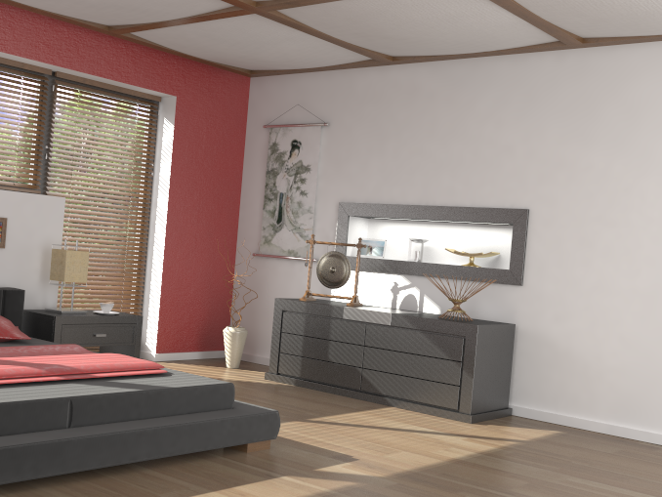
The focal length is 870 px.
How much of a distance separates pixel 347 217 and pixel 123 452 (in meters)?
3.55

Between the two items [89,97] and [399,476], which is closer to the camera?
[399,476]

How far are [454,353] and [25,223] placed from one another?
295 cm

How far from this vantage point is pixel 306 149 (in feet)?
23.0

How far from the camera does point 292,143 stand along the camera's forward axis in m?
7.10

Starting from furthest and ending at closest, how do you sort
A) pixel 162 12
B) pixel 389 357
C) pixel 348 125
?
pixel 348 125
pixel 389 357
pixel 162 12

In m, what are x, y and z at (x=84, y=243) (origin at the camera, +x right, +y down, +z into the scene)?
(-1.85, -0.04, 6.48)

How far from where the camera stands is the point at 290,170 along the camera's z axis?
7097mm

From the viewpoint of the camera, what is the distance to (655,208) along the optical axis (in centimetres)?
525

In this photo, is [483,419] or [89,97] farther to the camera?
[89,97]

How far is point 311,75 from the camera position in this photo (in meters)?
7.03

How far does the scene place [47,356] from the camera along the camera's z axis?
162 inches

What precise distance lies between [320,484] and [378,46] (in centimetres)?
317

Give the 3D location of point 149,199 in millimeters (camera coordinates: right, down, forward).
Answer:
(-1456, -392, 6955)

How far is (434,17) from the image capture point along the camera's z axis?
4.89 meters

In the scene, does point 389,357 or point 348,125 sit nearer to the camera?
point 389,357

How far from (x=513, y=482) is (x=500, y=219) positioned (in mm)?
2353

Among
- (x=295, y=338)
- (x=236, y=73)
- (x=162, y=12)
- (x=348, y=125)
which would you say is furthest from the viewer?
(x=236, y=73)

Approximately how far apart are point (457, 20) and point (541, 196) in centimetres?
141

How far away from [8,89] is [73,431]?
3360 millimetres

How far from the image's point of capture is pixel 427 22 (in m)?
4.99

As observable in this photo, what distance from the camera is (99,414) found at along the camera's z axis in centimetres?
353

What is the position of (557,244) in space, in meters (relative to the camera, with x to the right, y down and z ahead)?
(1.46, -0.02, 5.63)
